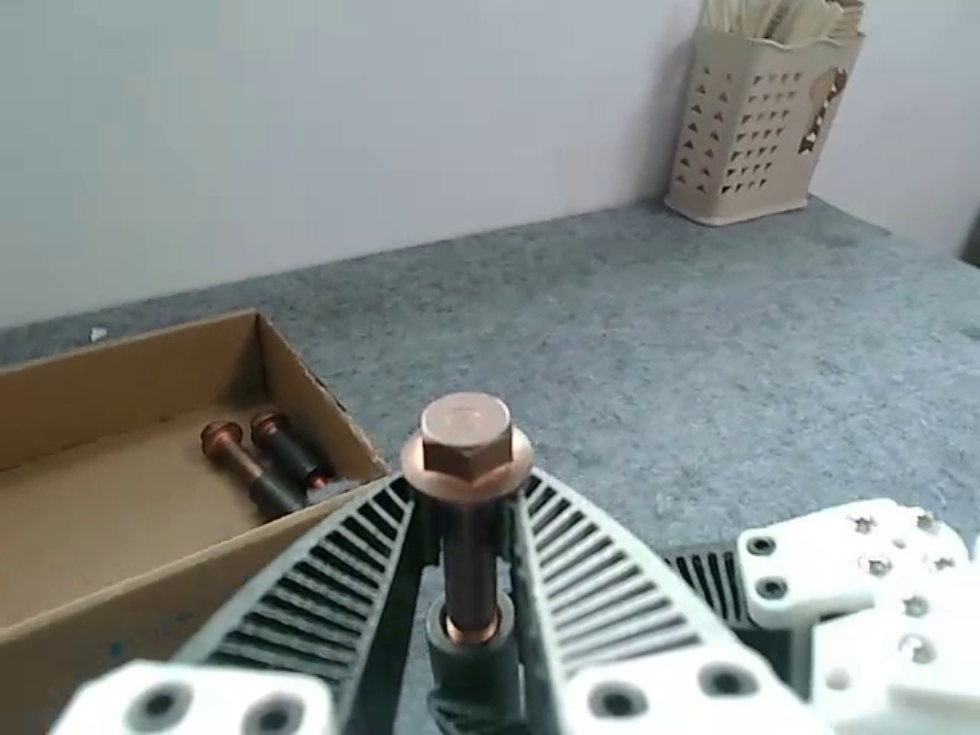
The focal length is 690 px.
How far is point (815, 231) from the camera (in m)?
0.634
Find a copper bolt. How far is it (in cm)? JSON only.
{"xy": [467, 444], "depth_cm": 10.9}
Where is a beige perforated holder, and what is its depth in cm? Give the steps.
Location: (764, 115)
Edge pixels: (747, 217), (777, 45)
Span in pixels = √((777 - 747)² + (217 - 45)²) = 175 px
Real span ≈ 14.8 cm
Depth = focal length · real span / span in pixels = 690 · 14.8 / 175 = 58.4 cm
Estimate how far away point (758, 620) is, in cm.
12.7
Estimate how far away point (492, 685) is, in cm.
13.4
